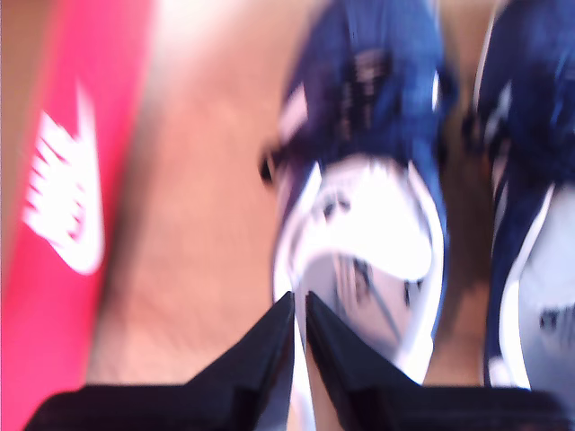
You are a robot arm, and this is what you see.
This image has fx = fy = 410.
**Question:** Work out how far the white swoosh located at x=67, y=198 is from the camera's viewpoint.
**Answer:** The image puts the white swoosh located at x=67, y=198 at a depth of 24.8 centimetres.

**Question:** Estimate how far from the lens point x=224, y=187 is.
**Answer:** Along the camera's viewing axis, point x=224, y=187 is 28.5 centimetres out.

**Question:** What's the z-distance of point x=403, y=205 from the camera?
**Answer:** The distance between the lens and point x=403, y=205 is 17.7 centimetres.

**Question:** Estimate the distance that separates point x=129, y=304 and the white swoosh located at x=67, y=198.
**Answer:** The distance of point x=129, y=304 from the white swoosh located at x=67, y=198 is about 8.9 centimetres.

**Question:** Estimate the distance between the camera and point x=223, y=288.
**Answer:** From where the picture was taken, point x=223, y=288 is about 27.9 centimetres away.

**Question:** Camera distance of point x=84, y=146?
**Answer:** The depth of point x=84, y=146 is 25.6 centimetres.

